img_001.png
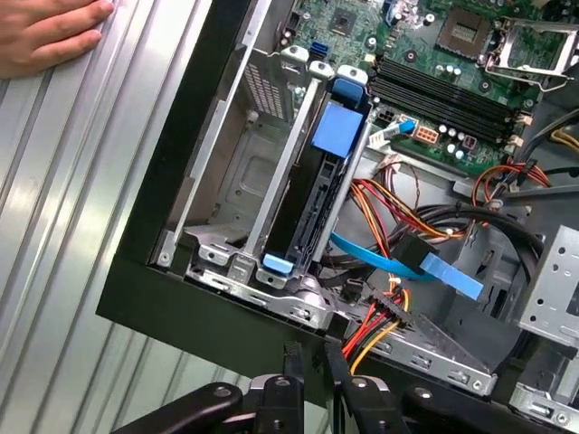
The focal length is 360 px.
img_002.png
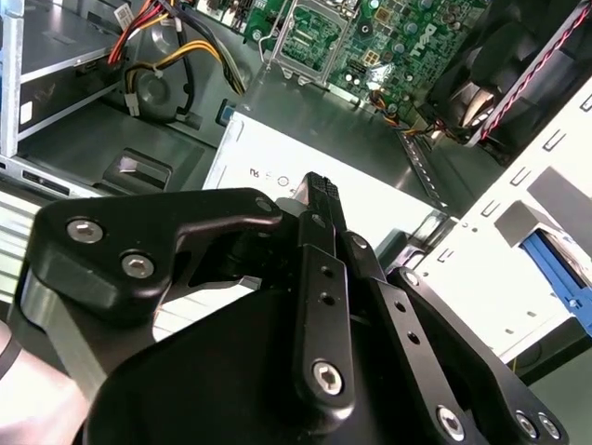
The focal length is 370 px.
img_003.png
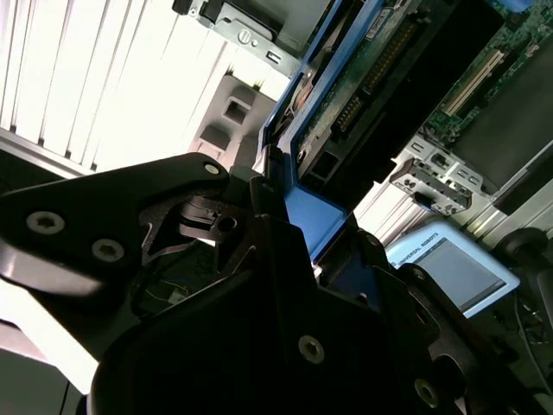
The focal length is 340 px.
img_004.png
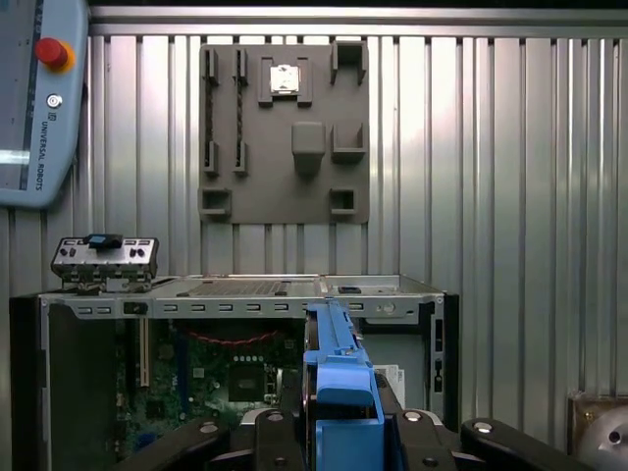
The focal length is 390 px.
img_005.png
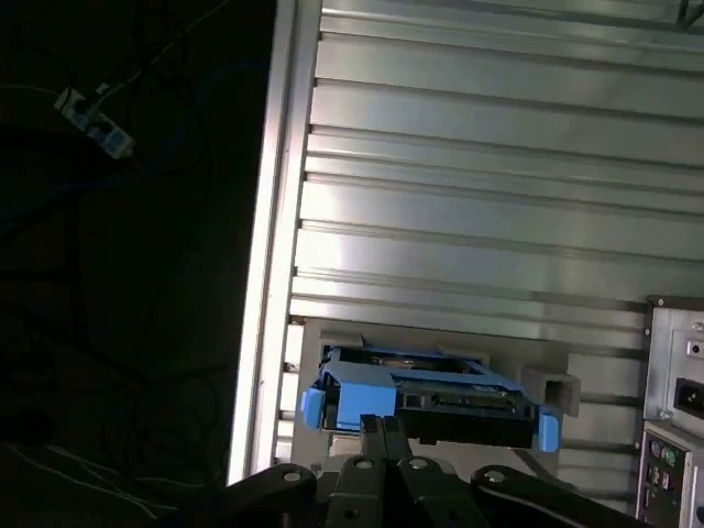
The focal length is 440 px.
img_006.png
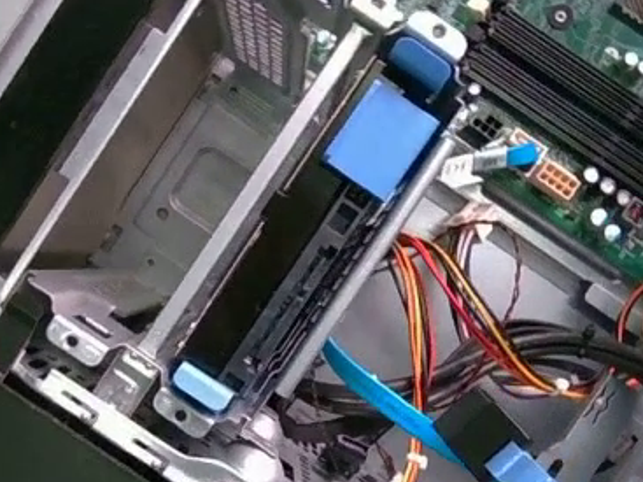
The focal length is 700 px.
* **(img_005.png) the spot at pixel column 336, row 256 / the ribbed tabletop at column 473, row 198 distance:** 0.125 metres
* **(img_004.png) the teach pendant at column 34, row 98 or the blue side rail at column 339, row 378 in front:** the blue side rail
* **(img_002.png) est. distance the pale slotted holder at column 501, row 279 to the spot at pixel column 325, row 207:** 0.406 metres
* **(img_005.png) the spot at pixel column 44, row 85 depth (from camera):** 1.178 metres
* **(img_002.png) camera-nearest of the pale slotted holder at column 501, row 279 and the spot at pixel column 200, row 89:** the spot at pixel column 200, row 89
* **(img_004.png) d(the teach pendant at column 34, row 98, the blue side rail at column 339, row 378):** 0.507 metres
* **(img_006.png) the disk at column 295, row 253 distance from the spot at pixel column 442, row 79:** 0.060 metres
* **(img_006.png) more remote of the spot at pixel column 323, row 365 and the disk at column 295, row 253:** the spot at pixel column 323, row 365
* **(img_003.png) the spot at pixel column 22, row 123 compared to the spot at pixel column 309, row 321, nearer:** the spot at pixel column 309, row 321
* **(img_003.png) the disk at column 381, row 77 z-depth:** 0.118 metres
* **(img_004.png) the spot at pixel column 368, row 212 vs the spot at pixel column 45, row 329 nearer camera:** the spot at pixel column 45, row 329
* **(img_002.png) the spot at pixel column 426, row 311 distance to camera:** 0.105 metres
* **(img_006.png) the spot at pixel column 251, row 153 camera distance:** 0.344 metres
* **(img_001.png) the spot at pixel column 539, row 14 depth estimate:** 0.332 metres
